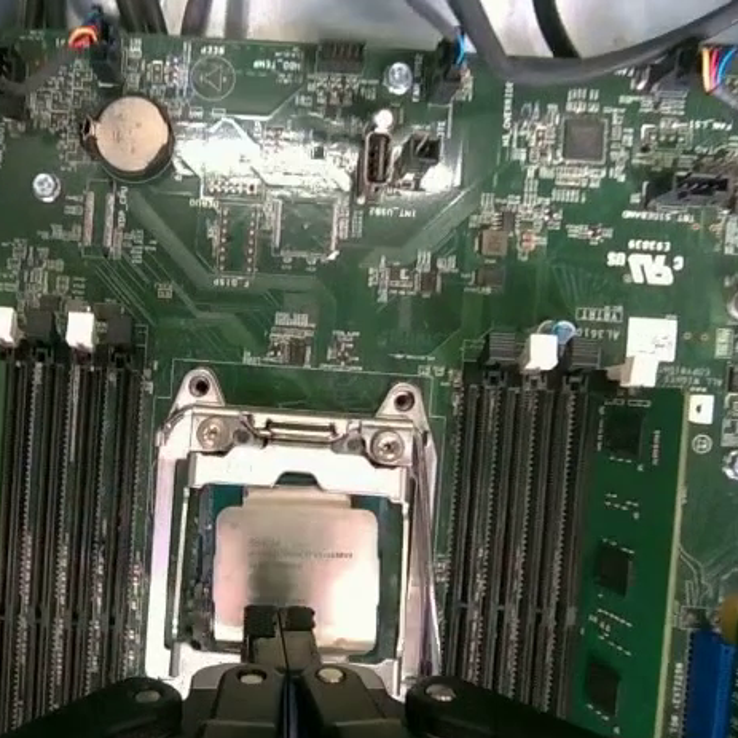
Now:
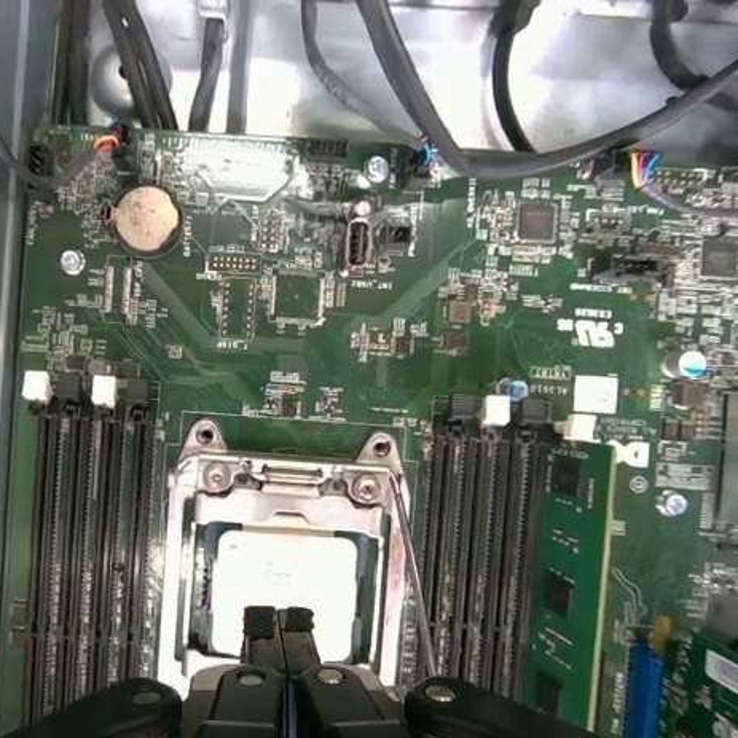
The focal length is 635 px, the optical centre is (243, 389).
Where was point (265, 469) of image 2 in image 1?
[269, 424]
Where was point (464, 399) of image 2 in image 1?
[504, 337]
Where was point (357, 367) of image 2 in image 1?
[376, 308]
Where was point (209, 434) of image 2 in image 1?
[205, 385]
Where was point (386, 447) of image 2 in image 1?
[410, 399]
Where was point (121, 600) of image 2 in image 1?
[103, 578]
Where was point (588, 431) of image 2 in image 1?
[652, 374]
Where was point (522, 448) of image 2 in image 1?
[568, 400]
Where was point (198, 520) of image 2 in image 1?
[192, 484]
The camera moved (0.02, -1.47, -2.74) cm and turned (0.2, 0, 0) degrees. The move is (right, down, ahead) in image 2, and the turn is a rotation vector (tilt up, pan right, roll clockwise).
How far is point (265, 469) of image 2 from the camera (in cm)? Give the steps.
Match in image 1: (269, 424)
Lens distortion: small
With the camera's turn undone = (269, 424) rotated by (-0.2, 0, 0) degrees = (269, 426)
Shift in y = 426 − 469 = -43 px
Pixels from centre = 426 − 389 = 37 px
Depth = (focal length × move down − pixels from centre × move ahead) ÷ shift = (635 × (-1.47) − 37 × (-2.74)) ÷ (-43) = (-933.45 − (-101.38)) ÷ (-43) = -832.07 ÷ (-43) = 19.4 cm
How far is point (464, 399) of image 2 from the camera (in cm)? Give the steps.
Match in image 1: (504, 337)
Lens distortion: small
With the camera's turn undone = (504, 337) rotated by (-0.2, 0, 0) degrees = (504, 339)
Shift in y = 339 − 399 = -60 px
Pixels from centre = 339 − 389 = -50 px
Depth = (focal length × move down − pixels from centre × move ahead) ÷ shift = (635 × (-1.47) − (-50) × (-2.74)) ÷ (-60) = (-933.45 − 137) ÷ (-60) = -1070.45 ÷ (-60) = 17.8 cm
